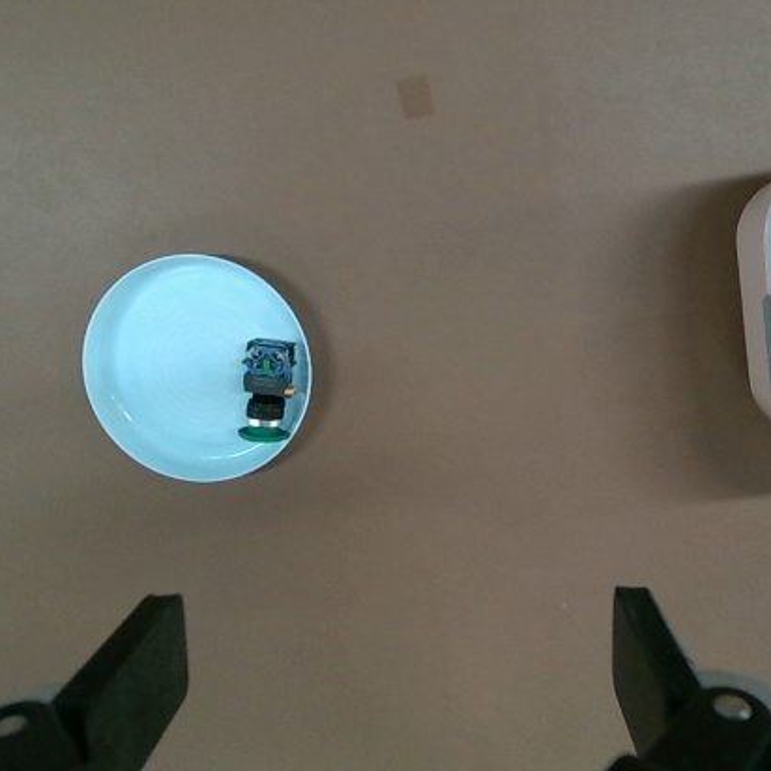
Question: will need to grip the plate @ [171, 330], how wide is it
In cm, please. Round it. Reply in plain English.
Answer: 18 centimeters, roughly.

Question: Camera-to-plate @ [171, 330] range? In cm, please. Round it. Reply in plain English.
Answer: Somewhere near 59 centimeters.

